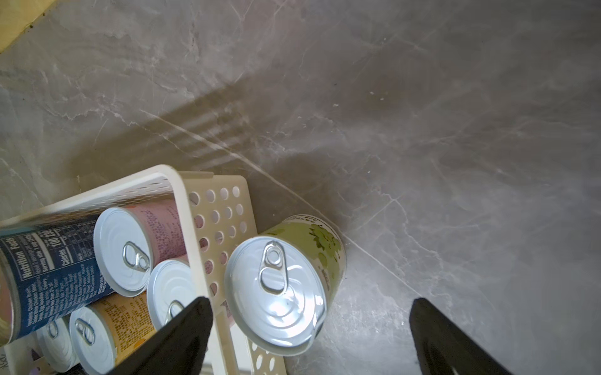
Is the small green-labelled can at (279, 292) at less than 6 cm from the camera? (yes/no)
no
